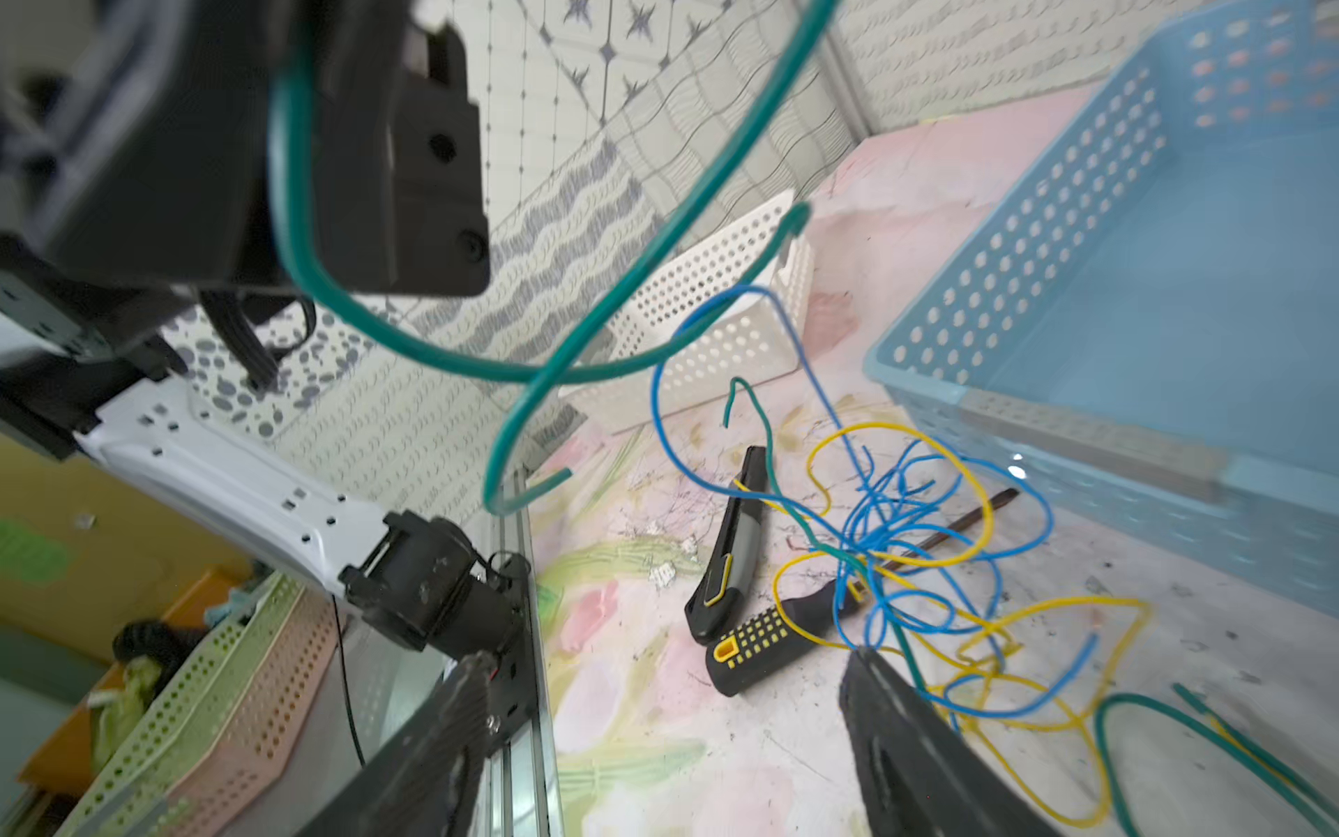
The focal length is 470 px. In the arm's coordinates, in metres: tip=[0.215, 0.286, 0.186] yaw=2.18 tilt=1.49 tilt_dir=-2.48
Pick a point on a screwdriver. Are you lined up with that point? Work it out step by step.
Screwdriver: pixel (760, 646)
Spot straight below the gripper: (666, 676)
Offset right in the picture ≈ -0.040 m (measured parallel to the ground, though from here the point appears right of the landing spot)
Offset up in the picture ≈ 0.100 m
Picture right, in the arm's axes = (cos(yaw), sin(yaw)) = (cos(2.18), sin(2.18)) = (-0.572, 0.820)
Picture up, in the arm's axes = (-sin(yaw), cos(yaw)) = (-0.820, -0.572)
Move = offset right · picture right + offset up · picture up = -0.040 · (-0.572, 0.820) + 0.100 · (-0.820, -0.572) = (-0.059, -0.090) m
Target = tip + move = (0.215, 0.286) + (-0.059, -0.090) = (0.156, 0.196) m
Distance to move = √((-0.059)² + (-0.090)²) = 0.108 m
Lined up (within 0.02 m)? 0.108 ≥ 0.02, so no
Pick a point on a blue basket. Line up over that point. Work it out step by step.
Blue basket: pixel (1118, 338)
Spot straight below the gripper: (666, 676)
Offset right in the picture ≈ 0.201 m
Offset up in the picture ≈ 0.192 m
Picture right, in the arm's axes = (cos(yaw), sin(yaw)) = (cos(2.18), sin(2.18)) = (-0.572, 0.820)
Picture up, in the arm's axes = (-sin(yaw), cos(yaw)) = (-0.820, -0.572)
Move = offset right · picture right + offset up · picture up = 0.201 · (-0.572, 0.820) + 0.192 · (-0.820, -0.572) = (-0.272, 0.055) m
Target = tip + move = (0.215, 0.286) + (-0.272, 0.055) = (-0.057, 0.341) m
Distance to move = √((-0.272)² + 0.055²) = 0.278 m
Lined up before the move (within 0.02 m)? 0.278 ≥ 0.02, so no
